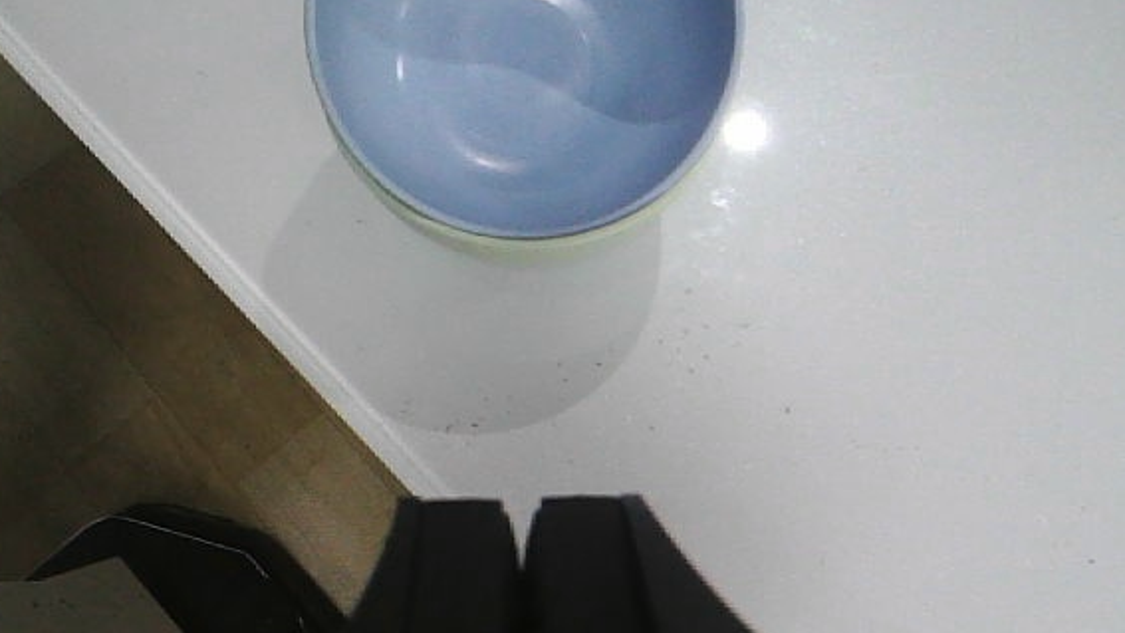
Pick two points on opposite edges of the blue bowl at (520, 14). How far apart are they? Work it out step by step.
True size: about 13.3 cm
Edges: (308, 46), (733, 46)
Apparent size = 733 - 308 = 425 px
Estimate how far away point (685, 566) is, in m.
0.098
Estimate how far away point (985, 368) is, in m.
0.344
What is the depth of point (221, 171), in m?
0.369
